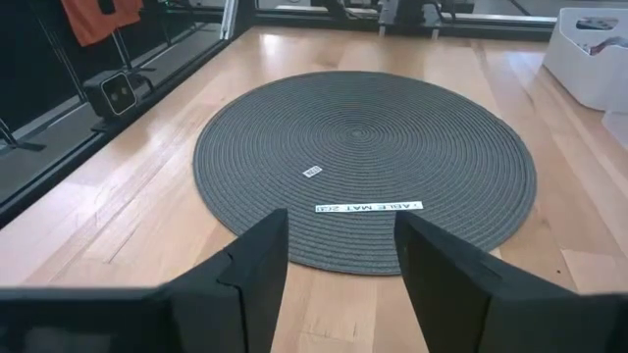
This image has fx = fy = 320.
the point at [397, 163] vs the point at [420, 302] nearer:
The point at [420, 302].
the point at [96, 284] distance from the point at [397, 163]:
28.9 cm.
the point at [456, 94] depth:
45.0 cm.
